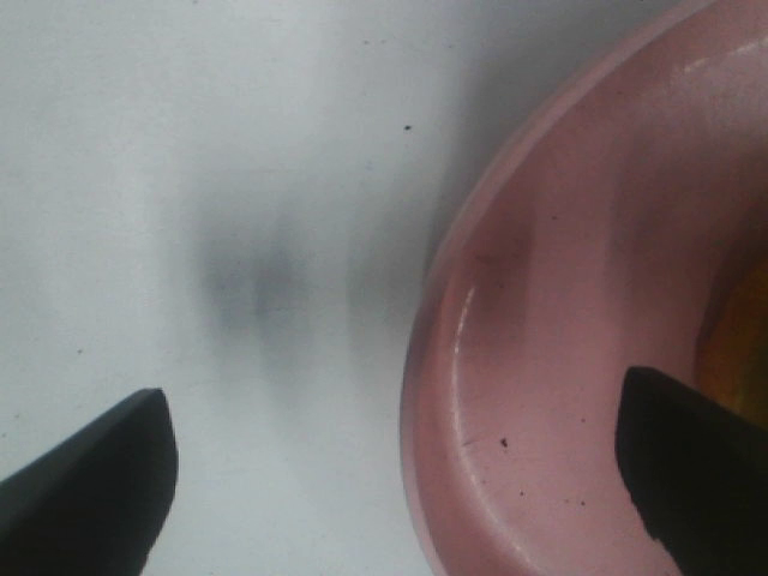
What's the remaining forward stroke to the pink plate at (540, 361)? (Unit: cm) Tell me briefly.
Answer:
Around 3.7 cm forward.
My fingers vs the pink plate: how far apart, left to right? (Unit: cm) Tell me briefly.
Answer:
4.2 cm to the right or so.
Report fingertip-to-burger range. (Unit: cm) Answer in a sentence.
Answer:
The burger is 9.9 cm away.
